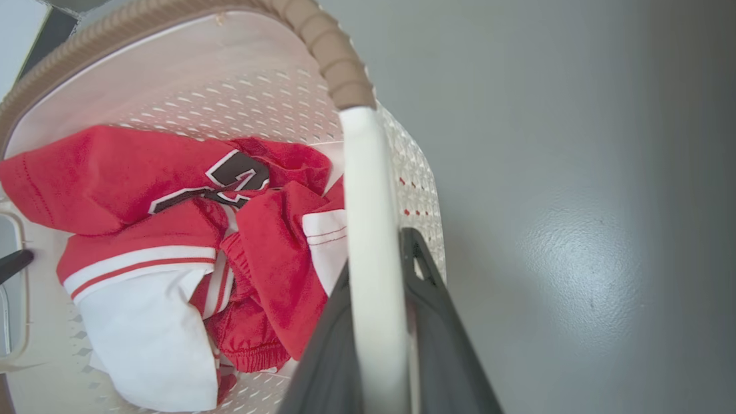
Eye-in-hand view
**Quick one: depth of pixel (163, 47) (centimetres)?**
About 14.0 cm

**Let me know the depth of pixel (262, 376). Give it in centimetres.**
About 23.4 cm

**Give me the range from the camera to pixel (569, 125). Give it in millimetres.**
About 198 mm

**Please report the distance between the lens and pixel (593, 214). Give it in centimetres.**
About 18.9 cm

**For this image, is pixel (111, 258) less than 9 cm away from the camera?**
No

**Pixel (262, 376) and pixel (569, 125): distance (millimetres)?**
About 269 mm

